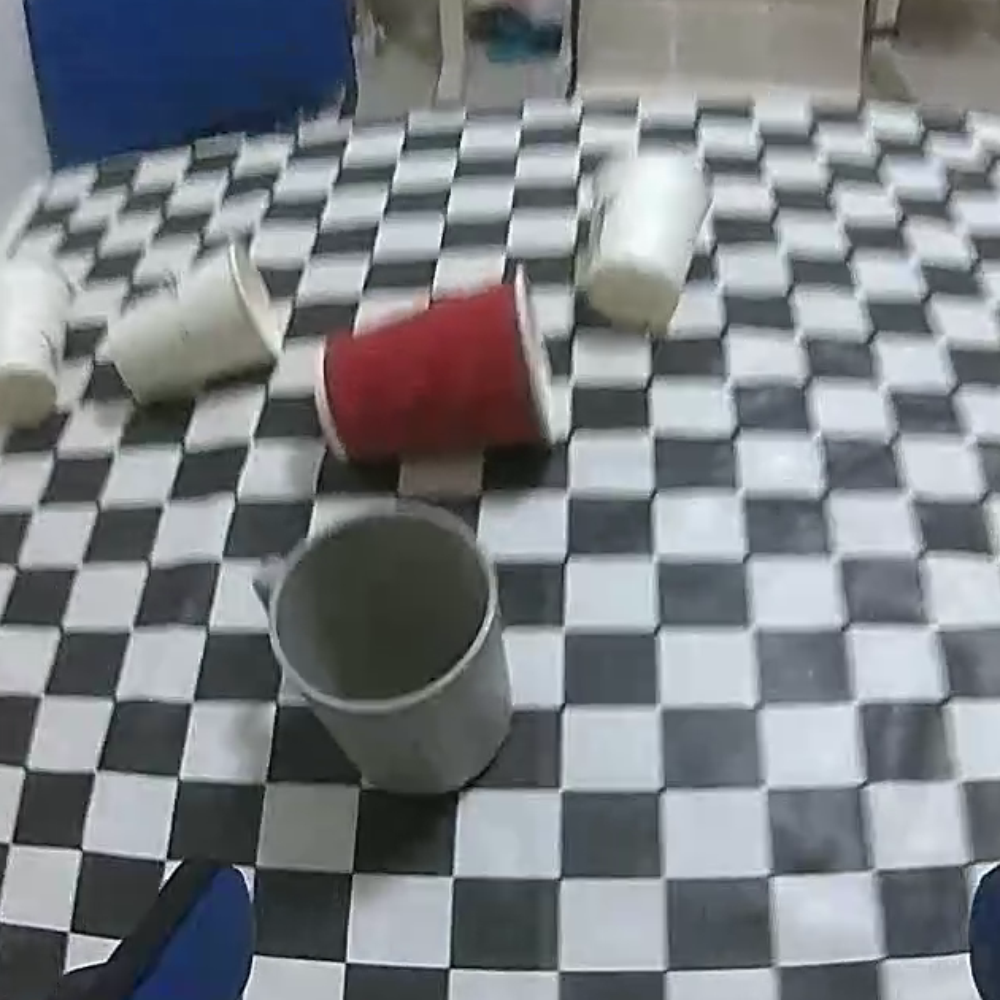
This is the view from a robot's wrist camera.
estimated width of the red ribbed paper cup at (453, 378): 7.0 centimeters
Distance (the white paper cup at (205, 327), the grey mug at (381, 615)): 23.1 centimeters
